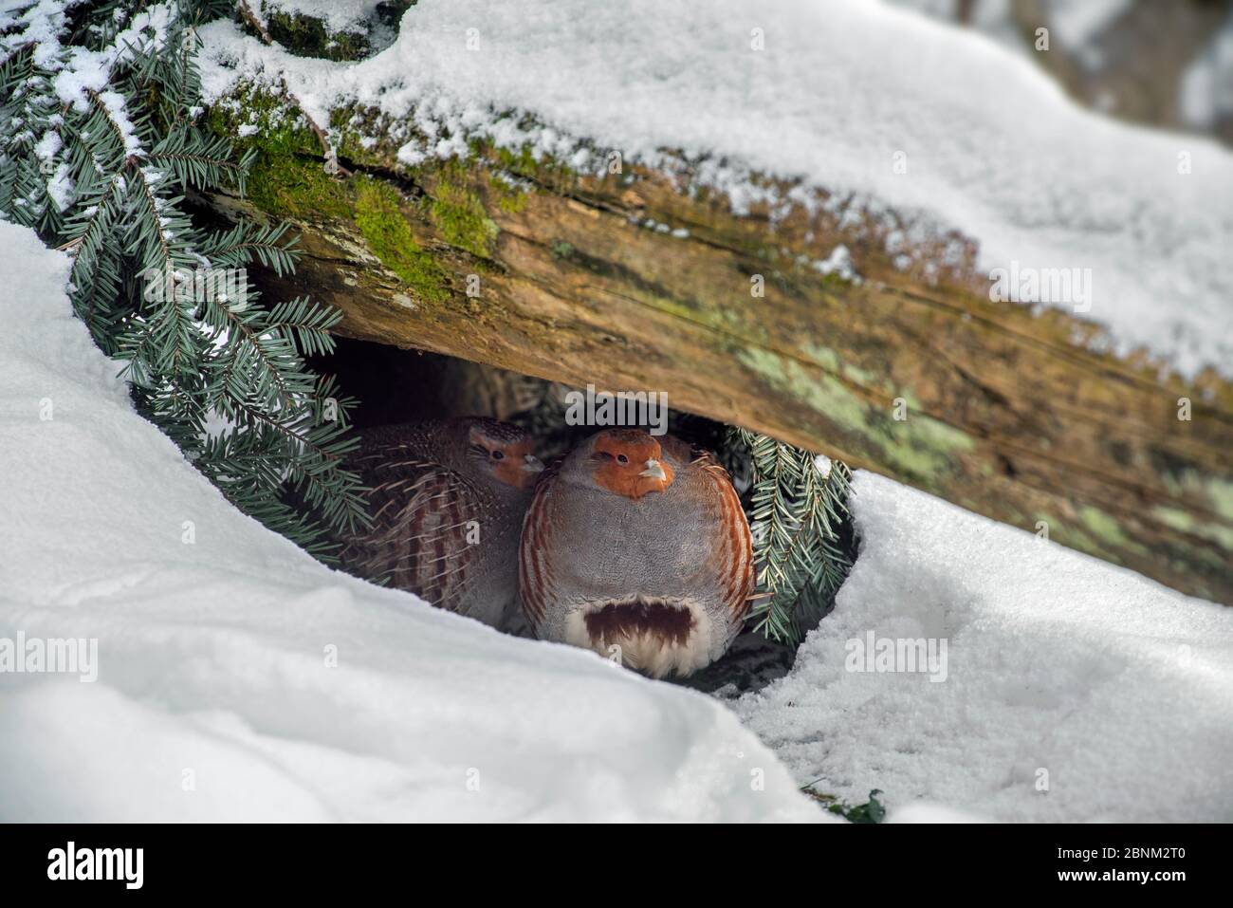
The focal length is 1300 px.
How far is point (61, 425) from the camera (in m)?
0.641
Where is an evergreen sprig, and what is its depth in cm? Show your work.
Pixel: (793, 534)
Opposite edges: (788, 446), (800, 638)
Size in the image = √((800 − 788)² + (638 − 446)²) = 192 px
Real size ≈ 12.6 cm
Depth = focal length × real size / size in the image = 1300 × 12.6 / 192 = 85.3 cm
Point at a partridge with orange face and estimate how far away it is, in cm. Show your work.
Pixel: (636, 553)
Opposite edges: (565, 459), (718, 657)
Size in the image = √((718 − 565)² + (657 − 459)²) = 250 px
Real size ≈ 16.3 cm
Depth = focal length × real size / size in the image = 1300 × 16.3 / 250 = 84.8 cm
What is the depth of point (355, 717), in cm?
54.1
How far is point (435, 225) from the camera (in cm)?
66.7
